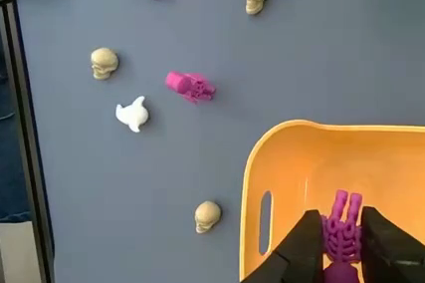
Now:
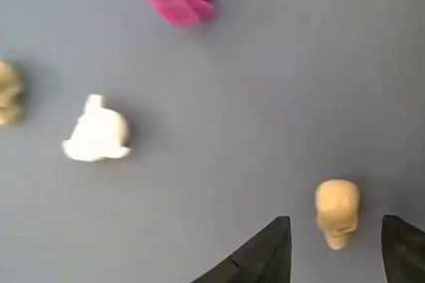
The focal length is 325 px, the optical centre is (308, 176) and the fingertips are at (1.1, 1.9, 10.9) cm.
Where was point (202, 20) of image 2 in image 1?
[204, 100]
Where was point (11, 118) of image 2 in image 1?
[102, 78]
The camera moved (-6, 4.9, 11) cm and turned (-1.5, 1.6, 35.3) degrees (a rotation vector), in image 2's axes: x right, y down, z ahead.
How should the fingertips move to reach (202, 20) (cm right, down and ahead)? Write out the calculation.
Same point in image 1: (204, 100)
Lens distortion: small
Corrected for the turn = (204, 100) rotated by (1.5, -1.6, -35.3) degrees = (166, 169)
Shift in y = 169 - 20 = 149 px
Pixels from centre = 169 - 176 = -7 px
Depth = (focal length * move down - pixels from centre * move ahead) / shift = (325 * 4.9 - (-7) * 11) / 149 = (1592.5 - (-77)) / 149 = 1669.5 / 149 = 11.2 cm
Right of the camera = (x - centre x) * depth / focal length = (202 - 308) * 11.2 / 325 = -3.7 cm
Down from the camera = (y - centre y) * depth / focal length = (20 - 176) * 11.2 / 325 = -5.4 cm
From the fingertips = (right, down, depth) - fingertips = (-3.7, -5.4, 11.2) - (1.1, 1.9, 10.9) = (-4.8, -7.3, 0.3) cm
Would the fingertips close on that exact spot? no
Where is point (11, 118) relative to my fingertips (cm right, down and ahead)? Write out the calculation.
Same point in image 1: (102, 78)
Lens distortion: small
Corrected for the turn = (102, 78) rotated by (1.5, -1.6, -35.3) degrees = (67, 211)
Shift in y = 211 - 118 = 93 px
Pixels from centre = 211 - 176 = 35 px
Depth = (focal length * move down - pixels from centre * move ahead) / shift = (325 * 4.9 - 35 * 11) / 93 = (1592.5 - 385) / 93 = 1207.5 / 93 = 13.0 cm
Right of the camera ~ -12.1 cm
Down from the camera ~ -2.3 cm
From the fingertips = (right, down, depth) - fingertips = (-12.1, -2.3, 13.0) - (1.1, 1.9, 10.9) = (-13.2, -4.2, 2.1) cm
Would the fingertips close on that exact spot? no
